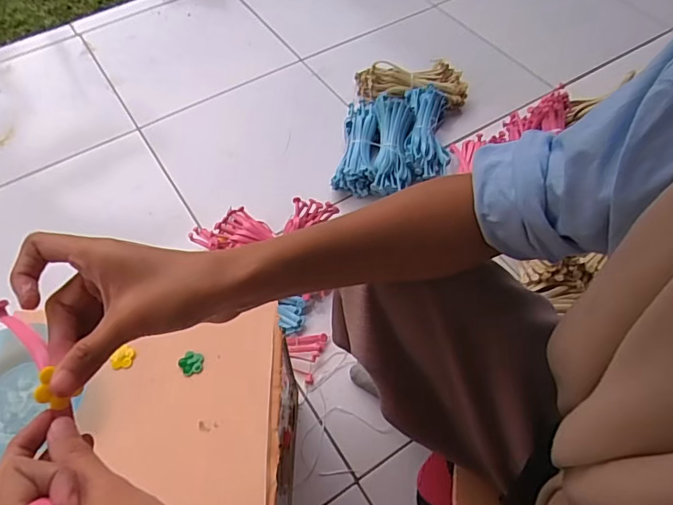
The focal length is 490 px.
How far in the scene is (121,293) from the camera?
10.03 inches

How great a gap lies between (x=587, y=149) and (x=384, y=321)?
191mm

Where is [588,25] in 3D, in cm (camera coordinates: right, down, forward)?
(61.8, -55.8, 121.5)

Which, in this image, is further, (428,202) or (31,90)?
(31,90)

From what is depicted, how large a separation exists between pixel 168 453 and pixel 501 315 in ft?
1.021

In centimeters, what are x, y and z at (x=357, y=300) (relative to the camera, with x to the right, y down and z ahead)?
(1.6, 3.8, 38.4)

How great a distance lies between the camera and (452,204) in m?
0.337

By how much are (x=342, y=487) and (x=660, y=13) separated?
131.3 centimetres

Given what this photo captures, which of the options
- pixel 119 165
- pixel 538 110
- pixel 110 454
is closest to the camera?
pixel 110 454

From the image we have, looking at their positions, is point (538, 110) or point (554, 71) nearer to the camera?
point (538, 110)

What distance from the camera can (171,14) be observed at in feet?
3.842

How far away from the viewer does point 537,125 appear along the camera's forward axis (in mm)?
857

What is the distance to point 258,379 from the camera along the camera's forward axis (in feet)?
1.508

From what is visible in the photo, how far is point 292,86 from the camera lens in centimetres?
103.2

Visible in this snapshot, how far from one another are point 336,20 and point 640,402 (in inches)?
56.53

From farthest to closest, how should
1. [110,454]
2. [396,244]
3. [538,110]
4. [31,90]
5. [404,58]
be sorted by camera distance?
[404,58] → [31,90] → [538,110] → [110,454] → [396,244]

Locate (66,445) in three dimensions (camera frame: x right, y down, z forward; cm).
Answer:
(-13.5, 9.6, 23.8)

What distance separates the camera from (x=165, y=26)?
116.5cm

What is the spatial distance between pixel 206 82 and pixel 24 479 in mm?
1127

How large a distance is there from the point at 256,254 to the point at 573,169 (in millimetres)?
191

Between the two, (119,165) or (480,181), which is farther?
(119,165)

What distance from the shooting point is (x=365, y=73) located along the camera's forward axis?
0.974 meters

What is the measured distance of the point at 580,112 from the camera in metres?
0.896
